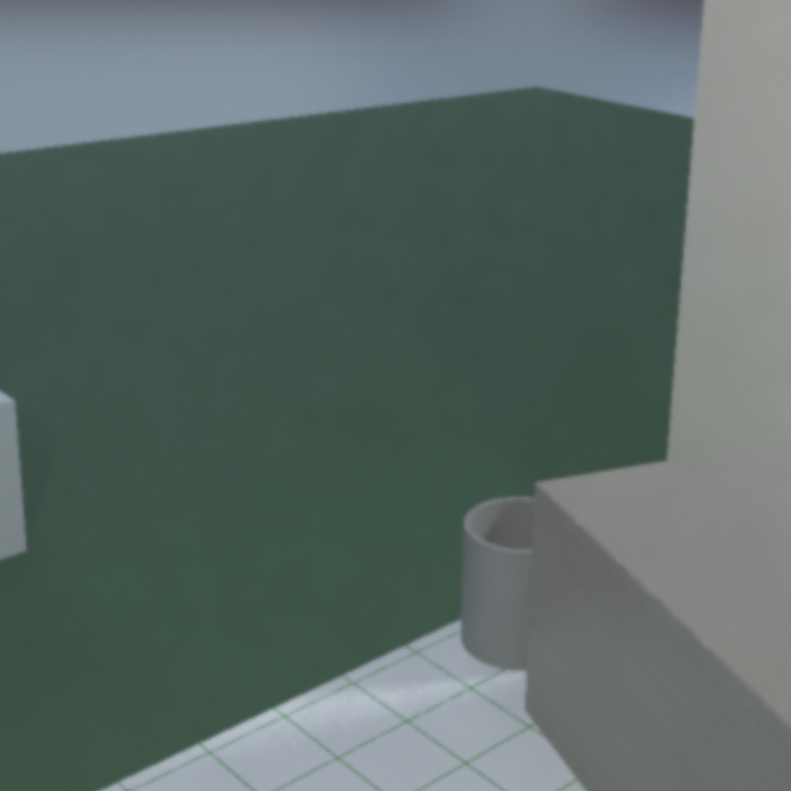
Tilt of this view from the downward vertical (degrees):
68 degrees
